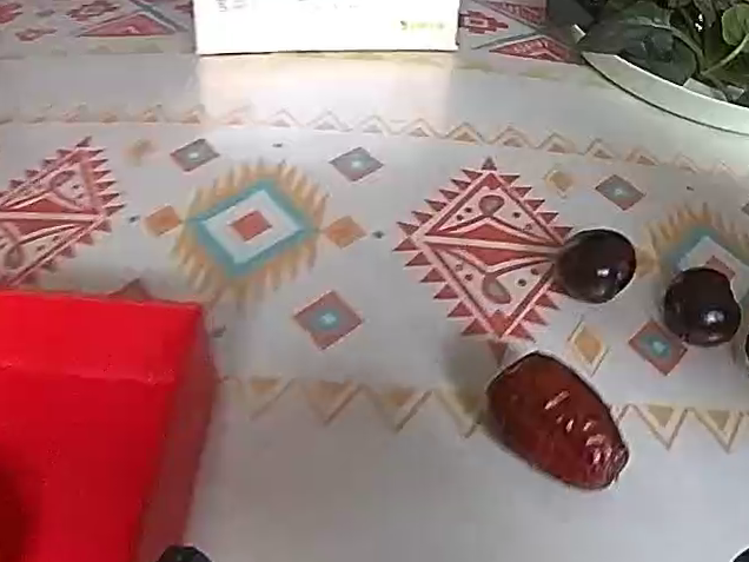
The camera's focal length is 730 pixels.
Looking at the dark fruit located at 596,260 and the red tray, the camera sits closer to the red tray.
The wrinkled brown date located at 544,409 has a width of 27 mm.
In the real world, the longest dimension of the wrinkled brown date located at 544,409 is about 44 mm.
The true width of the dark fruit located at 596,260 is 28 mm.
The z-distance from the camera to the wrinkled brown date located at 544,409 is 199 mm.
